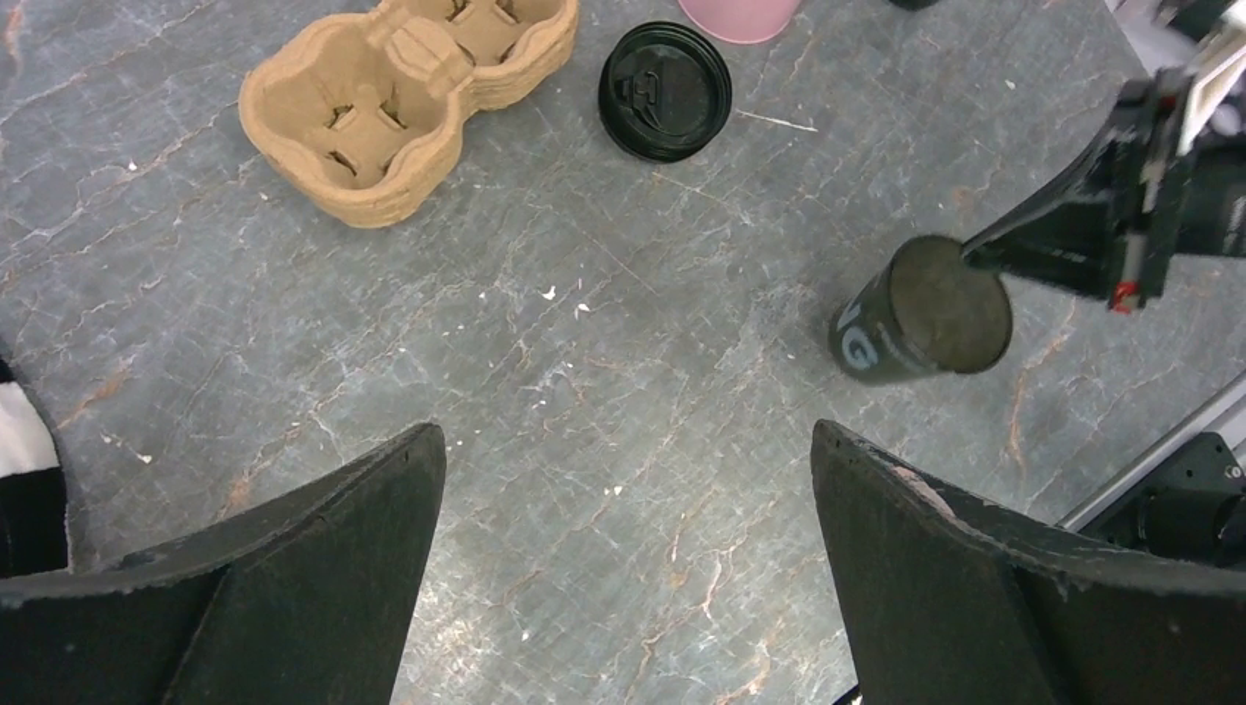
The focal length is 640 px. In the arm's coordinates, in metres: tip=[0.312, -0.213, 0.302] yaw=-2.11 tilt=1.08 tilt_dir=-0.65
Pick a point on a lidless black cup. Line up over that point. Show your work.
Lidless black cup: at (923, 326)
Spot straight below the gripper: (548, 460)
Gap right in the picture ≈ 0.210 m
Gap up in the picture ≈ 0.073 m
Picture right, in the arm's axes = (cos(yaw), sin(yaw)) = (cos(-2.11), sin(-2.11)) = (-0.513, -0.858)
Picture up, in the arm's axes = (-sin(yaw), cos(yaw)) = (0.858, -0.513)
Move = gap right * picture right + gap up * picture up = 0.210 * (-0.513, -0.858) + 0.073 * (0.858, -0.513) = (-0.045, -0.218) m
Goal = tip + move = (0.312, -0.213) + (-0.045, -0.218) = (0.267, -0.431) m
Distance to move = sqrt((-0.045)^2 + (-0.218)^2) = 0.223 m
Lined up already (within 0.02 m)? 0.223 >= 0.02, so no
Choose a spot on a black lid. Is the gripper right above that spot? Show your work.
Black lid: at (663, 91)
Spot straight below the gripper: (548, 460)
Gap right in the picture ≈ 0.075 m
Gap up in the picture ≈ 0.258 m
Picture right, in the arm's axes = (cos(yaw), sin(yaw)) = (cos(-2.11), sin(-2.11)) = (-0.513, -0.858)
Picture up, in the arm's axes = (-sin(yaw), cos(yaw)) = (0.858, -0.513)
Move = gap right * picture right + gap up * picture up = 0.075 * (-0.513, -0.858) + 0.258 * (0.858, -0.513) = (0.183, -0.197) m
Goal = tip + move = (0.312, -0.213) + (0.183, -0.197) = (0.495, -0.410) m
Distance to move = sqrt(0.183^2 + (-0.197)^2) = 0.269 m
Lined up (within 0.02 m)? 0.269 >= 0.02, so no
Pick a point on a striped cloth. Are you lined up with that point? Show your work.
Striped cloth: at (33, 478)
Spot straight below the gripper: (548, 460)
Gap right in the picture ≈ -0.284 m
Gap up in the picture ≈ -0.009 m
Picture right, in the arm's axes = (cos(yaw), sin(yaw)) = (cos(-2.11), sin(-2.11)) = (-0.513, -0.858)
Picture up, in the arm's axes = (-sin(yaw), cos(yaw)) = (0.858, -0.513)
Move = gap right * picture right + gap up * picture up = -0.284 * (-0.513, -0.858) + (-0.009) * (0.858, -0.513) = (0.138, 0.248) m
Goal = tip + move = (0.312, -0.213) + (0.138, 0.248) = (0.450, 0.035) m
Distance to move = sqrt(0.138^2 + 0.248^2) = 0.284 m
Lined up (within 0.02 m)? 0.284 >= 0.02, so no
